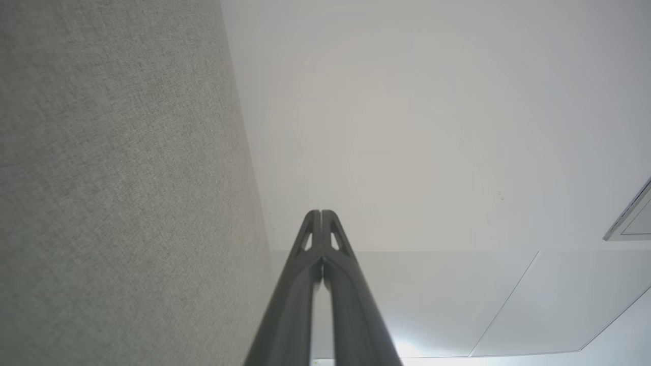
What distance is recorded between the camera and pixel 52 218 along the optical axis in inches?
4.47

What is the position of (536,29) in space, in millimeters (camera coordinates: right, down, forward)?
(332, -258, 371)

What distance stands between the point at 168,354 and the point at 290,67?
0.434 m

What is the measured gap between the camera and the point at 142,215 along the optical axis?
168mm

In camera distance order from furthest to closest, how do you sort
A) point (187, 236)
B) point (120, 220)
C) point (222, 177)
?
point (222, 177) → point (187, 236) → point (120, 220)

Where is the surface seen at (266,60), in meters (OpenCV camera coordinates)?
(-0.103, -0.235, 0.435)

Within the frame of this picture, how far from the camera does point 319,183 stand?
549 mm

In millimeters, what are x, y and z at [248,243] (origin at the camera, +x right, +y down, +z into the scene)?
(-121, 79, 391)

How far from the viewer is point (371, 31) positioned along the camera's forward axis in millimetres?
408

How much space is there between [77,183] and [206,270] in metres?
0.152

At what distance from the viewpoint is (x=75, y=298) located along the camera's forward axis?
0.408 feet

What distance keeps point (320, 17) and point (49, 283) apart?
0.459 m

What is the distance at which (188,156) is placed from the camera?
0.734ft

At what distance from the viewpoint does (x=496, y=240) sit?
61.2 cm

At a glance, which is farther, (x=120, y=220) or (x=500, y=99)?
(x=500, y=99)

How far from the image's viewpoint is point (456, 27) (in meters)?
0.395

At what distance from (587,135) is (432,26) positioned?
36.5 centimetres

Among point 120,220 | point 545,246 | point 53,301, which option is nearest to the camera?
point 53,301

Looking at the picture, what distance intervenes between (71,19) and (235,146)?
23.7 cm

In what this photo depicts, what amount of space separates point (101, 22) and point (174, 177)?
0.108 m

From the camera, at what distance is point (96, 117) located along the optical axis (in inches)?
5.29

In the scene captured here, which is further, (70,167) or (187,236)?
(187,236)

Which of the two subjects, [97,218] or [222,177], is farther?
[222,177]
